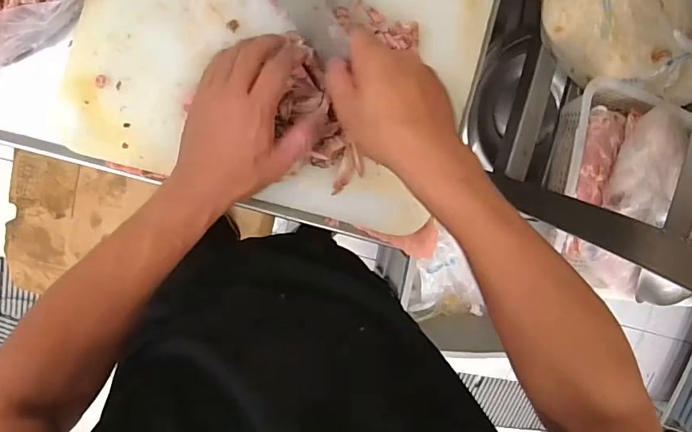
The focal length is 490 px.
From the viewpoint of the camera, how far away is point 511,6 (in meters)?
1.045

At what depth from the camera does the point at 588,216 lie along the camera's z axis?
49.3cm

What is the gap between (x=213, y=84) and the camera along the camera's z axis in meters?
0.394

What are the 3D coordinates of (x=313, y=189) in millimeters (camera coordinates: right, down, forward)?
(-32, -26, 485)

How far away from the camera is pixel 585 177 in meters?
0.605

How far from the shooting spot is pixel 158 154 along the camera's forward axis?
0.446 metres

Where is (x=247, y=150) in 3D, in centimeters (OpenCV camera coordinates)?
(-7.7, -5.2, 37.9)

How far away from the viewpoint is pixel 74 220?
1278mm

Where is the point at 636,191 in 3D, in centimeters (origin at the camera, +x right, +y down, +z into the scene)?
(38.7, -3.6, 56.7)

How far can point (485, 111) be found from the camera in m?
0.962

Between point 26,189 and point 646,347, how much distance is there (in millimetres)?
2422

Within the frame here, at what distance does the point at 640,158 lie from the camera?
55.6 cm

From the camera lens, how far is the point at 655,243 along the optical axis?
0.382m

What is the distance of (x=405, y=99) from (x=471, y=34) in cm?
19.7
